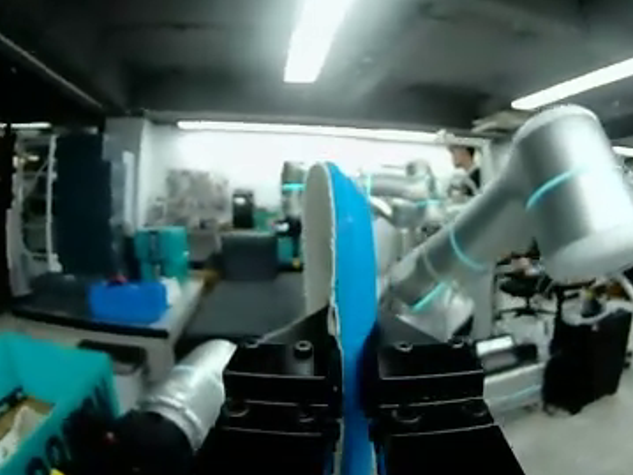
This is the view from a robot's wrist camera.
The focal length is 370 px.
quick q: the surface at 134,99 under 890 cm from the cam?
yes
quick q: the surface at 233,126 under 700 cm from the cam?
yes
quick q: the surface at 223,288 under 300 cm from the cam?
yes
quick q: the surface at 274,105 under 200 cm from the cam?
no
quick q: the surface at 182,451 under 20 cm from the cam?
no
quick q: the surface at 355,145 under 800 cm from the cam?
yes
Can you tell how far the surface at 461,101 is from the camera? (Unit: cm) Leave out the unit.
493
